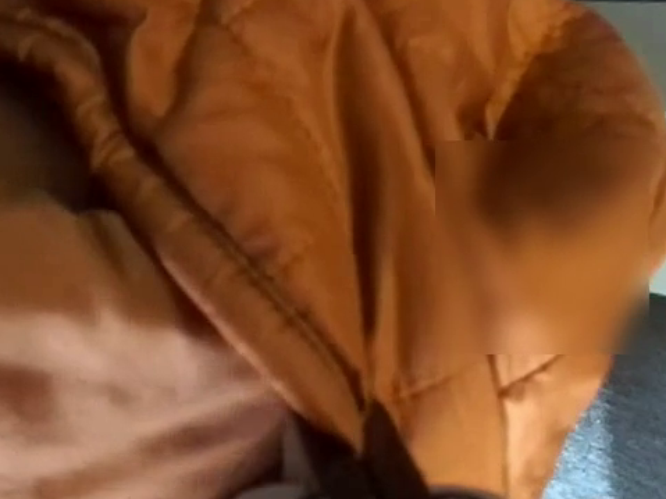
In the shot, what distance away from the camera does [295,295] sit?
156 mm

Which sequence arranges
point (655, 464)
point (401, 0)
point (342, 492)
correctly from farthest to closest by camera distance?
point (655, 464) → point (401, 0) → point (342, 492)

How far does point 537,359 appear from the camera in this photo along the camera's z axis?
187 millimetres

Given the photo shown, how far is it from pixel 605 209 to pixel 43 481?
116 mm

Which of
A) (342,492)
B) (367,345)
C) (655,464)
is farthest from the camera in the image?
(655,464)

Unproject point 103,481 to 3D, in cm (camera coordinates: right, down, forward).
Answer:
(-3.6, 3.6, 15.4)

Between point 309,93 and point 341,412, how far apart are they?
5.8 cm

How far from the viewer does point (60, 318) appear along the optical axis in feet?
0.479

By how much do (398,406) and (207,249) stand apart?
0.134 feet

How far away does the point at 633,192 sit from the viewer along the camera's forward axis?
8.23 inches

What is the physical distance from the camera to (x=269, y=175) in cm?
16.5

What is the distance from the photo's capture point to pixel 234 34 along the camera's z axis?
0.181 m

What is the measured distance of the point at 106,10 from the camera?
182 millimetres

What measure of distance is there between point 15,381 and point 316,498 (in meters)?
0.047

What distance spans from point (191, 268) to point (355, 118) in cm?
4.8

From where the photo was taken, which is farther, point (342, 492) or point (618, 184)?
point (618, 184)

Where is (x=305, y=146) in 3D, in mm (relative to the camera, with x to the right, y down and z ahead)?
(-5, -17, 174)

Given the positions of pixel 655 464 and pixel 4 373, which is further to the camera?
pixel 655 464

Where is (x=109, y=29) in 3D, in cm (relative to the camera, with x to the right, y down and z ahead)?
(-4.0, -3.9, 18.1)

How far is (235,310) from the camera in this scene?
15.4 cm

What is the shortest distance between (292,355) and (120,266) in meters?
0.030

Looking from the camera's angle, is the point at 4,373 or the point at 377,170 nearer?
the point at 4,373

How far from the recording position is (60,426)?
0.485 ft
